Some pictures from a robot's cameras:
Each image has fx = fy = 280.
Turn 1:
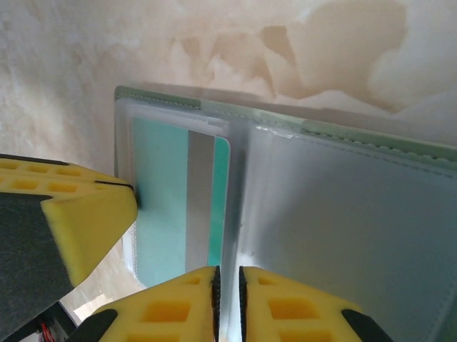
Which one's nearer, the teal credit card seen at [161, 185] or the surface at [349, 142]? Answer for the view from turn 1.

surface at [349, 142]

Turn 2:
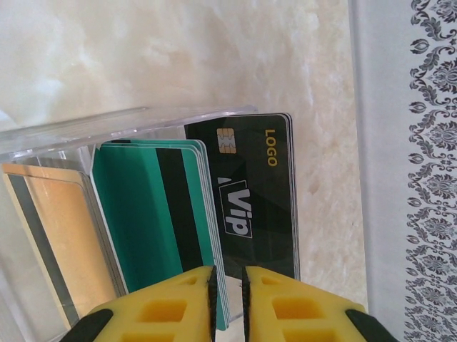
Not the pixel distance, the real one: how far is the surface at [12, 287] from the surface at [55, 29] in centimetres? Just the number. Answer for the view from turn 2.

11.8

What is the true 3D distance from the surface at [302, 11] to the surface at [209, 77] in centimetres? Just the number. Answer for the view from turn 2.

10.3

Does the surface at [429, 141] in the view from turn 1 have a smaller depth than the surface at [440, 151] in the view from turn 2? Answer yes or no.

yes

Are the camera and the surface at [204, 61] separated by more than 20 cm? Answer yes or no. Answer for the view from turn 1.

no

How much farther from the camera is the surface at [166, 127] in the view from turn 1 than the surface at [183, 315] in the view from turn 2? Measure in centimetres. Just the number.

5.1

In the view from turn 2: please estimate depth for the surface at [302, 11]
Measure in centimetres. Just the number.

21.2

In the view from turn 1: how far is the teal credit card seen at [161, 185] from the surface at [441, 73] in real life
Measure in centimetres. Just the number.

10.3

